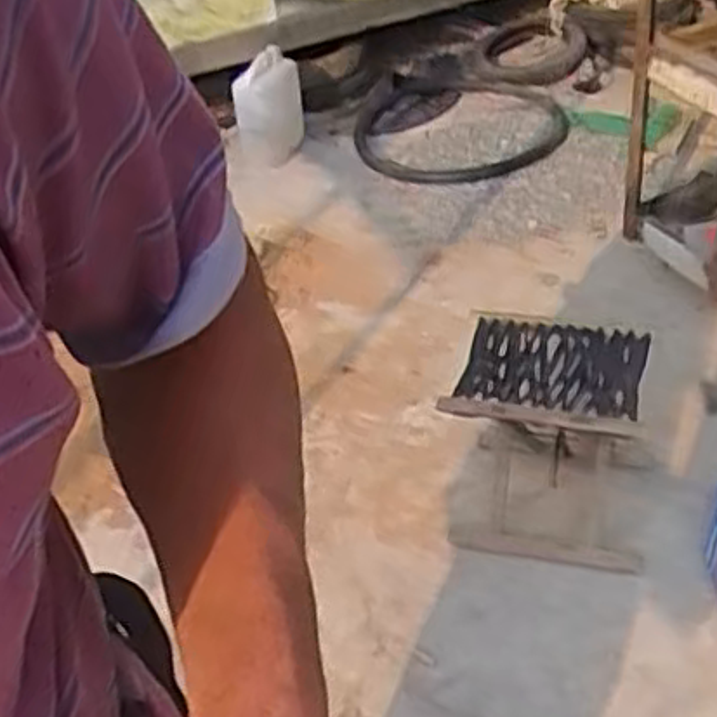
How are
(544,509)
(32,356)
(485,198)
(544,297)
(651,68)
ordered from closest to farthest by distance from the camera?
(32,356), (544,509), (651,68), (544,297), (485,198)

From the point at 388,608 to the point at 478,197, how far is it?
124.9cm

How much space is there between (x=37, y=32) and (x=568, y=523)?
1483 millimetres

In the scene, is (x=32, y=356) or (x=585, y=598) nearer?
(x=32, y=356)

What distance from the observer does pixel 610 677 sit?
4.811ft

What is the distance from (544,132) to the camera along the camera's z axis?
105.87 inches

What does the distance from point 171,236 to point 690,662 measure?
1332mm

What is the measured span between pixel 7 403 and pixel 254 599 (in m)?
0.130

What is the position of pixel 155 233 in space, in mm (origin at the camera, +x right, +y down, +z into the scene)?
(-71, -44, 359)

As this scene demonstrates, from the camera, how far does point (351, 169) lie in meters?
2.776

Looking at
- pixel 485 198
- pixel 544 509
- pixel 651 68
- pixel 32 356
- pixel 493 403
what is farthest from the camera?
pixel 485 198

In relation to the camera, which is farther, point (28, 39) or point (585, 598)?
point (585, 598)

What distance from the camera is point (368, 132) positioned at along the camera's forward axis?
286.9 centimetres

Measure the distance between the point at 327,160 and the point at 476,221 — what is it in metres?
0.570

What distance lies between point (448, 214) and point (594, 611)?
1218mm

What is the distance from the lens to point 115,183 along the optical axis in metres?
0.339

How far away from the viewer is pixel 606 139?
266.2 cm

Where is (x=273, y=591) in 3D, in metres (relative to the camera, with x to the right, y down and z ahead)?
(-0.030, 0.083, 0.368)

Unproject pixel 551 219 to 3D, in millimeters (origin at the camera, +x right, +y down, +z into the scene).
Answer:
(459, -331, 2428)

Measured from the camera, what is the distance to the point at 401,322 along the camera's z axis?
2.139 m

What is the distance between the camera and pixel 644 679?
146.4 cm

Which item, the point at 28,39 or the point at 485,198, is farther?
the point at 485,198

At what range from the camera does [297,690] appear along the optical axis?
1.132 ft
